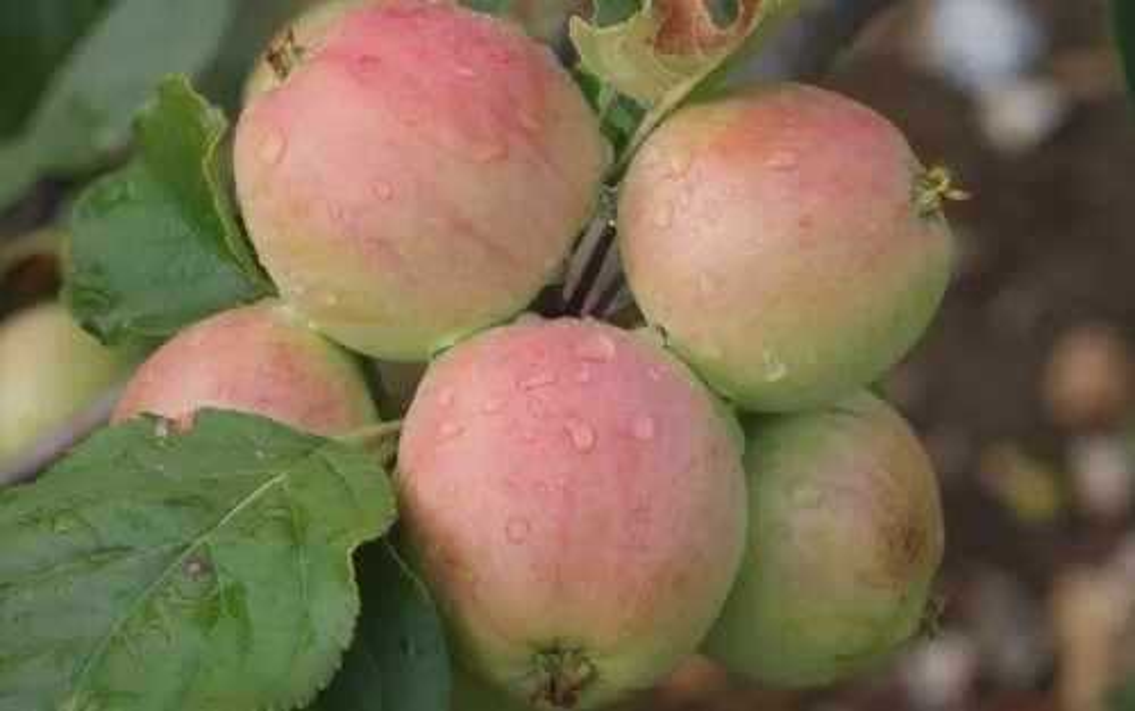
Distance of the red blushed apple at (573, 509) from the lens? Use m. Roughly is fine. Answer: It's about 0.46m away.
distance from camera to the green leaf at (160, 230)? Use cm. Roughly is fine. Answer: It's about 58cm away.
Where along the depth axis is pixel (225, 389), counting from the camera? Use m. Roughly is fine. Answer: Pixel (225, 389) sits about 0.50m away.
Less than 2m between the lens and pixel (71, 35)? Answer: yes
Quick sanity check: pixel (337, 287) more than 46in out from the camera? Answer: no
